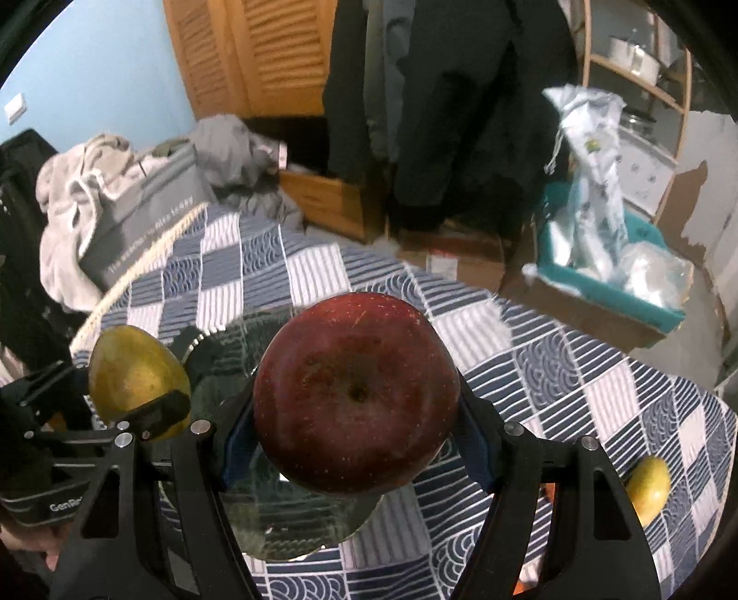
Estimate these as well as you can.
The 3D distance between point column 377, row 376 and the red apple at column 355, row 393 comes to 0.8 centimetres.
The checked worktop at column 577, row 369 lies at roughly 23.4 centimetres from the camera.
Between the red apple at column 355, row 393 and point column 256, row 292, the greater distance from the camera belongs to point column 256, row 292.
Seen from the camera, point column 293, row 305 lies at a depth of 34.5 centimetres.
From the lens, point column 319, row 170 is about 83.8 centimetres away.
